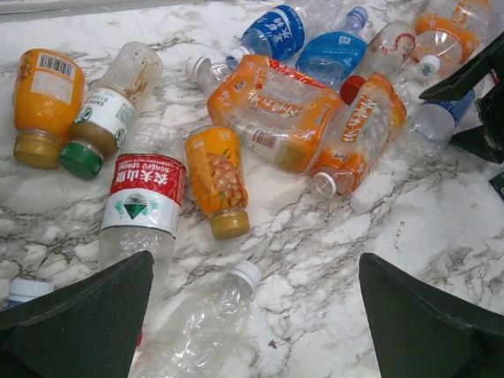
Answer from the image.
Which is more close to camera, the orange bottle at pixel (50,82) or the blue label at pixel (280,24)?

The orange bottle.

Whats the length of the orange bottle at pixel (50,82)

Roughly 12.3 cm.

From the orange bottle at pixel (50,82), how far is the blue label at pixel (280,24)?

Roughly 28.6 cm.

